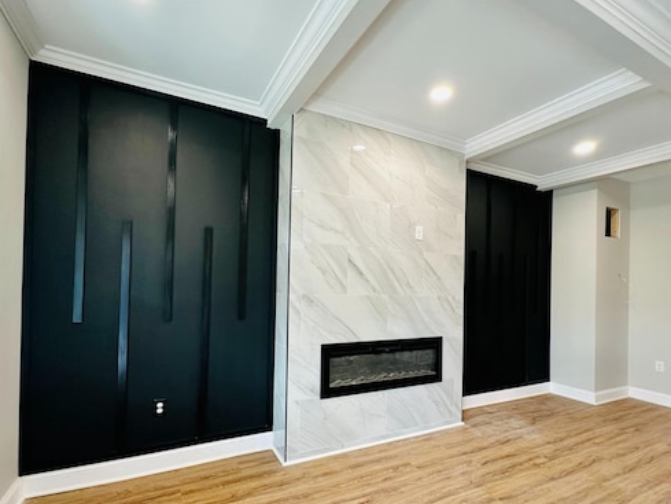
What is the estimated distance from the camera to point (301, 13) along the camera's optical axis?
2.00 m

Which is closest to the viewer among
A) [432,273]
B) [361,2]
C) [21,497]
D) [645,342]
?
[361,2]

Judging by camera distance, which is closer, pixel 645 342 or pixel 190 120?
pixel 190 120

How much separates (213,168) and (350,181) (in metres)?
1.09

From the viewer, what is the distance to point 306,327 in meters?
2.77

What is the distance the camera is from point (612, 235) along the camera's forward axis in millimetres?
4527

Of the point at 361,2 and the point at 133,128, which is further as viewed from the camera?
the point at 133,128

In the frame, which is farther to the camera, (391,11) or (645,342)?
(645,342)

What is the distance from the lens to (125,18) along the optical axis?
209cm

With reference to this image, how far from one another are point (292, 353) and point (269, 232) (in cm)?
100

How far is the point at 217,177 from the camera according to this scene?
2.84 m

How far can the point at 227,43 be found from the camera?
7.41 feet

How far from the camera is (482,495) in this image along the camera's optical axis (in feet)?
7.28

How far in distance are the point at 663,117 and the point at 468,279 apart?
213cm

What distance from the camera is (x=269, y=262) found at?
2.98 meters

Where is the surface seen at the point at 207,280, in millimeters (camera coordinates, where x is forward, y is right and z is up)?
(2726, -967, -231)

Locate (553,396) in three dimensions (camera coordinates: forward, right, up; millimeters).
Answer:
(4439, 2820, -1874)

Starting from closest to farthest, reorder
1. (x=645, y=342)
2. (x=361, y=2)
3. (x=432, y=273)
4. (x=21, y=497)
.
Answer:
1. (x=361, y=2)
2. (x=21, y=497)
3. (x=432, y=273)
4. (x=645, y=342)

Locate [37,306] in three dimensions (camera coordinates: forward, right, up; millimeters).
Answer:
(2247, -1857, -353)

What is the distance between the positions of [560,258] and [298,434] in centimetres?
405

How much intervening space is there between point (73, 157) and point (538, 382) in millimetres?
5380

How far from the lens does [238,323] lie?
281 cm

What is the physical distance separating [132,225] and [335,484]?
2.27 meters
